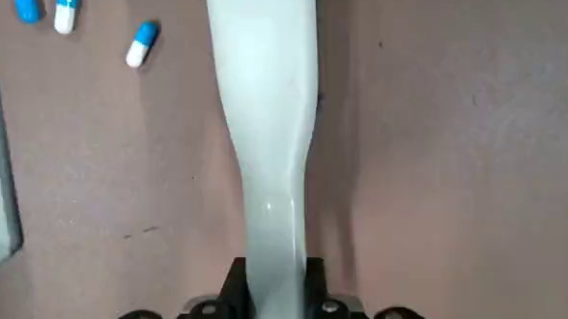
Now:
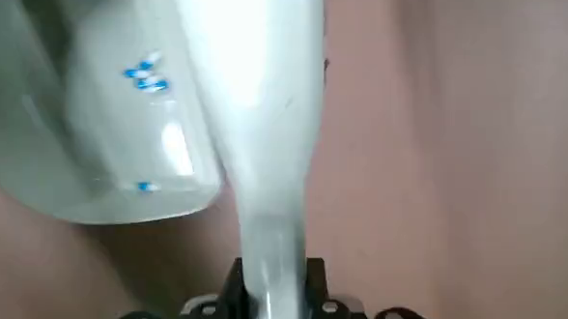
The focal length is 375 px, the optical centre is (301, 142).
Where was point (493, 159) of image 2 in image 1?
[486, 192]
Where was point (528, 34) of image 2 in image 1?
out of view
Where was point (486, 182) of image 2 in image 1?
[475, 229]
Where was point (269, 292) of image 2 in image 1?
moved
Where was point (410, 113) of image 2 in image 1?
[366, 101]
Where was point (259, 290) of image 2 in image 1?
moved
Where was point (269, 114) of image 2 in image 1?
moved
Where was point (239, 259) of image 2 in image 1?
on the gripper
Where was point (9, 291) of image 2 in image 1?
out of view
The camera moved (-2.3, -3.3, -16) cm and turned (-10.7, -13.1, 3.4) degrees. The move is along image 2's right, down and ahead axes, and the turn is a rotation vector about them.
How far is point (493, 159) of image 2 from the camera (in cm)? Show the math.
In image 1: (486, 192)
Lens distortion: small
Without the rotation = (486, 192) rotated by (10.7, 13.1, -3.4) degrees = (608, 108)
Parallax in x = 608 − 493 = 115 px
Pixels from centre = 608 − 301 = 307 px
Depth = (focal length × move right − pixels from centre × move ahead) / parallax = (375 × (-2.3) − 307 × (-16)) / 115 = (-862.5 − (-4912)) / 115 = 4049.5 / 115 = 35.2 cm
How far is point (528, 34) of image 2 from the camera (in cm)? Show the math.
In image 1: out of view, so can't triangulate
Depth ≈ 30.4 cm
